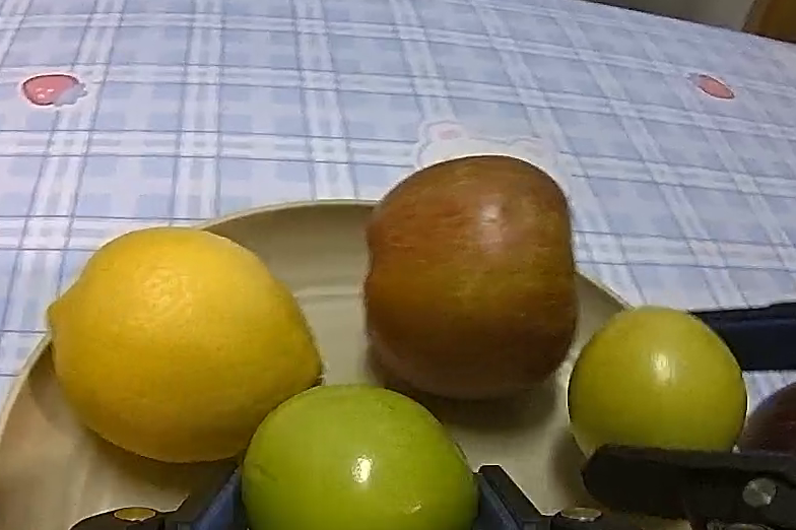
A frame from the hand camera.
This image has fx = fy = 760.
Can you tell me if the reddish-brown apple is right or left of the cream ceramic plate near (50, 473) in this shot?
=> right
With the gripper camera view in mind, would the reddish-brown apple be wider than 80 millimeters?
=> No.
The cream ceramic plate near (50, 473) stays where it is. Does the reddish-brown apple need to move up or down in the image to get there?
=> down
